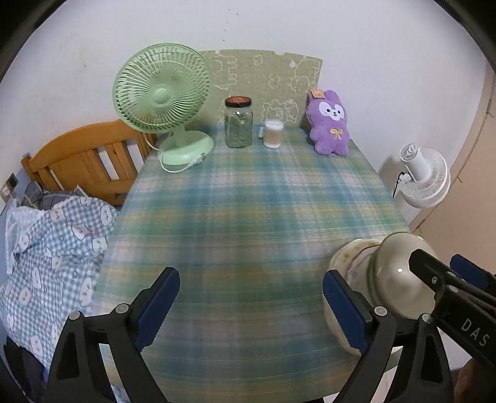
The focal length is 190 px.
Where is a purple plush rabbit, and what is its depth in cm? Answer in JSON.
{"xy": [330, 124], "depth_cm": 47.9}
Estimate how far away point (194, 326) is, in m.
0.243
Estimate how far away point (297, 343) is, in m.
0.232
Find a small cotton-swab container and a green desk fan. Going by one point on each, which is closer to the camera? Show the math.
Small cotton-swab container: pixel (273, 134), depth ≈ 49.7 cm
Green desk fan: pixel (161, 102), depth ≈ 29.8 cm
Compare the depths: 29.8 < 49.7
Answer: green desk fan
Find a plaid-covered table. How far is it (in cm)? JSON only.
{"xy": [248, 210], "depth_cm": 38.4}
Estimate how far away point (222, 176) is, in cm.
44.7
